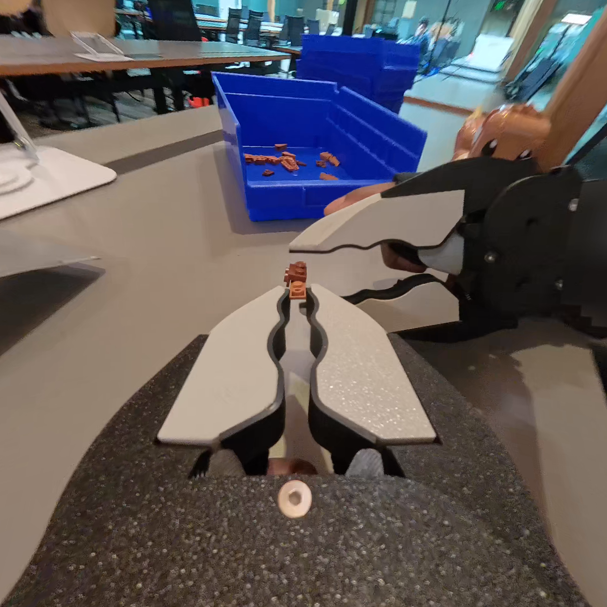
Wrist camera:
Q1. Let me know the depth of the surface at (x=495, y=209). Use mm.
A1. 139

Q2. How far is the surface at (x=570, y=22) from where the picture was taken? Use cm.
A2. 420.1

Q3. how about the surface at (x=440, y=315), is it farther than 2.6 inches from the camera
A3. Yes

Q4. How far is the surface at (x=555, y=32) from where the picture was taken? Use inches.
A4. 167.5

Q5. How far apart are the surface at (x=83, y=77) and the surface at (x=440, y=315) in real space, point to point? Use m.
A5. 2.066

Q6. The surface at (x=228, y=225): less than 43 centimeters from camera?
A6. Yes

